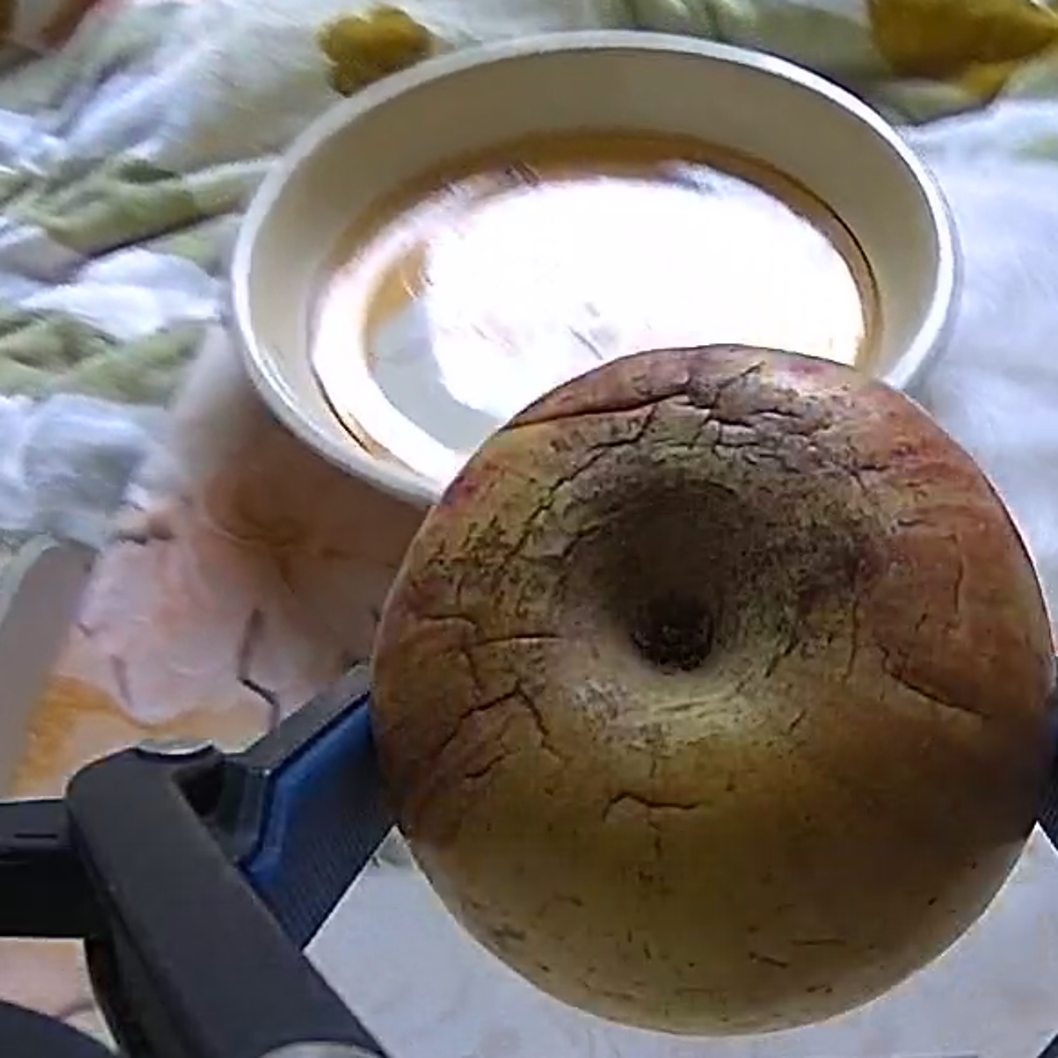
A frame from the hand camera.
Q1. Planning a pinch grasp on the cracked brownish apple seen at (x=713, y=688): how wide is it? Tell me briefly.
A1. About 6.0 centimeters, judging by the image.

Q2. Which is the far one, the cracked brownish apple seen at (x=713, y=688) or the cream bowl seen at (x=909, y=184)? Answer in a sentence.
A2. The more distant is the cream bowl.

